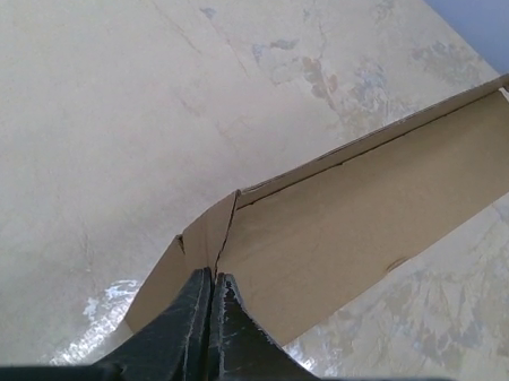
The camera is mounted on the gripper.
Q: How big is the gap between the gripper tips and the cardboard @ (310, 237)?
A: approx 7.8 cm
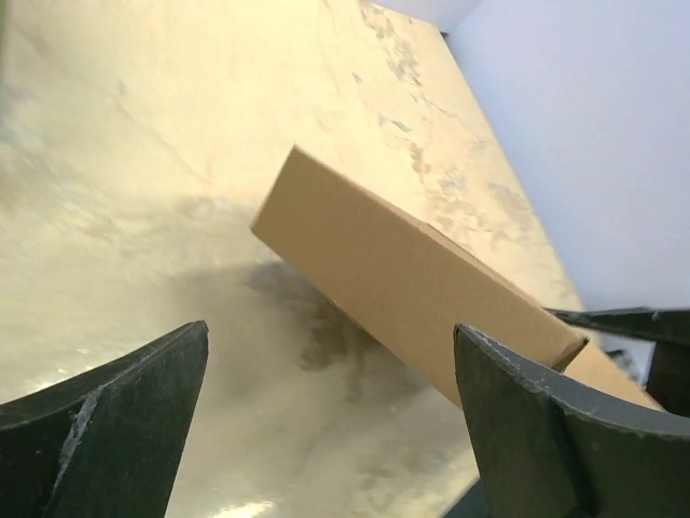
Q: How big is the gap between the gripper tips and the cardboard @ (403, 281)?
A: approx 9.1 cm
